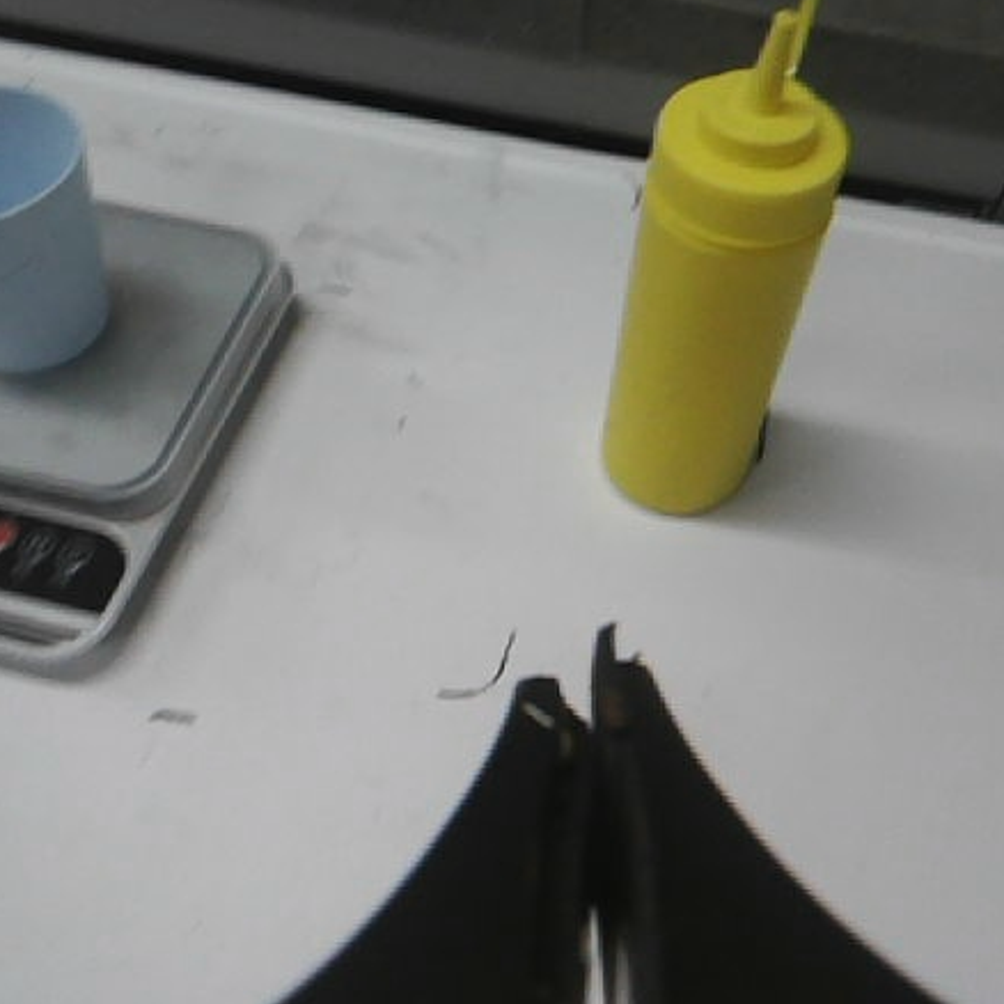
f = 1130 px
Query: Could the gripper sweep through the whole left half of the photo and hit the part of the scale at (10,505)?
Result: Yes
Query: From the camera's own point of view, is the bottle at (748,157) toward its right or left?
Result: Right
